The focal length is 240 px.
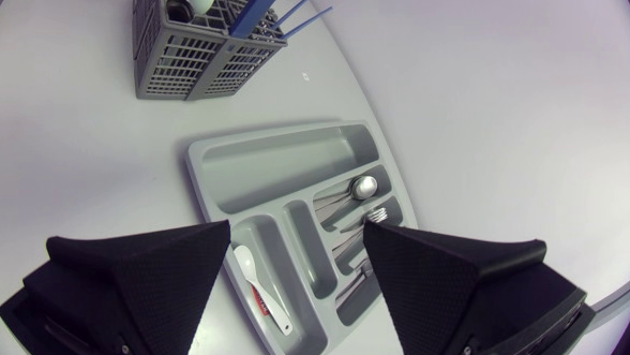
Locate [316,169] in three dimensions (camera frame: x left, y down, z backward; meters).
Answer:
(-0.003, -0.012, -0.399)

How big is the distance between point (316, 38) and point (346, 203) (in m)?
0.467

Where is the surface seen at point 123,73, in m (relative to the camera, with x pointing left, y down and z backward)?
(0.224, -0.120, -0.201)

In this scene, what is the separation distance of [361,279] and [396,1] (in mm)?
723

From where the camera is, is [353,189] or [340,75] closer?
[353,189]

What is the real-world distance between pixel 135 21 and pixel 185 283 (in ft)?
1.090

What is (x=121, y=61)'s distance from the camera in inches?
7.89

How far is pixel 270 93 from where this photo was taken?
1.248 ft

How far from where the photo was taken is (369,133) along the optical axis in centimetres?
46.7

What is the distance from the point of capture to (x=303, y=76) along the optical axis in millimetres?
473

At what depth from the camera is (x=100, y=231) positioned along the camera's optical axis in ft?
0.496

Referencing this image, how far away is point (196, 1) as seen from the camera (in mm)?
144

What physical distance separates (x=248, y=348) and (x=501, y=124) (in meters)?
0.694

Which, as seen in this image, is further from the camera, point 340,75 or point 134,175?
point 340,75

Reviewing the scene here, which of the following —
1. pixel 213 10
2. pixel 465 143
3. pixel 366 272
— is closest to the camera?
pixel 213 10

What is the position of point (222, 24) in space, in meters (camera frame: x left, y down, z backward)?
(0.082, -0.138, -0.177)

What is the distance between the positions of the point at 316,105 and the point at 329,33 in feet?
1.266

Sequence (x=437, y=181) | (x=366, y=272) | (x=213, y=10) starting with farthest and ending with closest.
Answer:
(x=437, y=181) > (x=366, y=272) > (x=213, y=10)

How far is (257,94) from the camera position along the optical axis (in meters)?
0.357

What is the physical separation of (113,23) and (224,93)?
0.678 feet

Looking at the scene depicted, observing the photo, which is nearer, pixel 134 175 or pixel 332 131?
pixel 134 175

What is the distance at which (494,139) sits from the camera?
0.506 m

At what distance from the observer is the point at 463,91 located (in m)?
0.527
